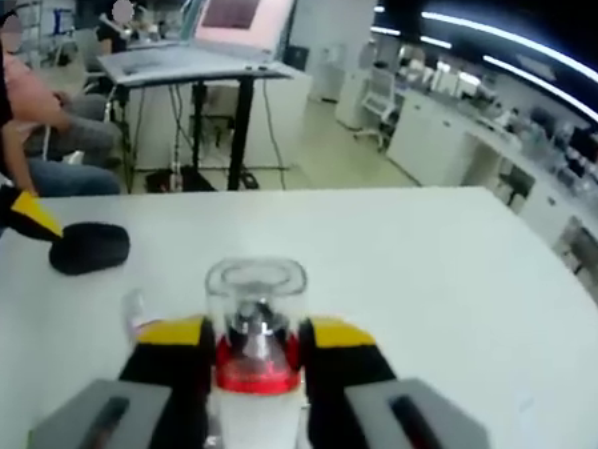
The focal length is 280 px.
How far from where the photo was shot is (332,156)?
8.773ft

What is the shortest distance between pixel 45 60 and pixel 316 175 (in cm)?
493.1

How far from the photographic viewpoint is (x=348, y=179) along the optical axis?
7.780ft

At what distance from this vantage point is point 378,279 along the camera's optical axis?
1.159 ft

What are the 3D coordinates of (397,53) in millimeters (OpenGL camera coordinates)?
(1910, 2985, -4164)

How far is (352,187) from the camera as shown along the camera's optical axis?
89.24 inches

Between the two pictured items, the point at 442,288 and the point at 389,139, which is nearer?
the point at 442,288

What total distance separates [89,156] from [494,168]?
3.52m

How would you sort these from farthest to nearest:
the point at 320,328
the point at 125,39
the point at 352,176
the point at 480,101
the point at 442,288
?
the point at 480,101 > the point at 352,176 > the point at 125,39 > the point at 442,288 > the point at 320,328

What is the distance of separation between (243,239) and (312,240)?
95 mm

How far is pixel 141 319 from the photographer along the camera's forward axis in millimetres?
200

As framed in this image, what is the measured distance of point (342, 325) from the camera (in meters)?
0.10

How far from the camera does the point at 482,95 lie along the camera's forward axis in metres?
3.55

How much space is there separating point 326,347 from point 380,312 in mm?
242

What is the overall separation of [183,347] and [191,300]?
19.5 centimetres

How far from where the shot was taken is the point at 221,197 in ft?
1.35

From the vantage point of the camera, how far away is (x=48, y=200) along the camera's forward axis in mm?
289

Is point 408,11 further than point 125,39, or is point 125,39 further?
point 408,11

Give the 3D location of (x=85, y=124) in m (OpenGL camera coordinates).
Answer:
(-0.977, 0.450, -0.956)

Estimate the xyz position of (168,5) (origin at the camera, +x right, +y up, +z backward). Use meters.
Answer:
(-2.120, 3.755, -3.321)

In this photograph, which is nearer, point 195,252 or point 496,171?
point 195,252

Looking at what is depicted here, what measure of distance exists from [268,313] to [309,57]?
452.9cm

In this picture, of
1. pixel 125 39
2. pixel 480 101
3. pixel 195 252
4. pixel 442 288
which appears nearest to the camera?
pixel 195 252
